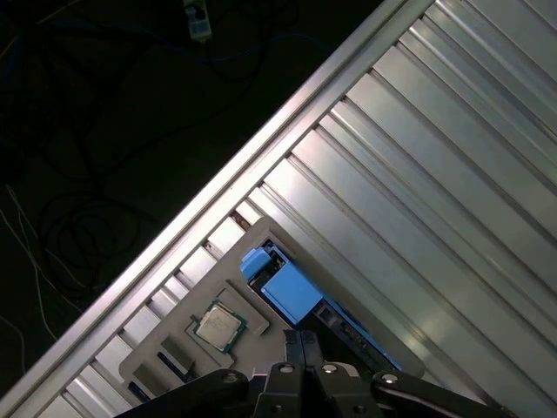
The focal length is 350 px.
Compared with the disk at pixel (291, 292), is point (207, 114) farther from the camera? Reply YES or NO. YES
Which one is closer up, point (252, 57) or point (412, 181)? point (412, 181)
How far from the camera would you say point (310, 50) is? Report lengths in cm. about 117.1 centimeters
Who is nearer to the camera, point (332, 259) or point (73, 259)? point (332, 259)
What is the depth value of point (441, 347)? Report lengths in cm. about 33.5 centimeters
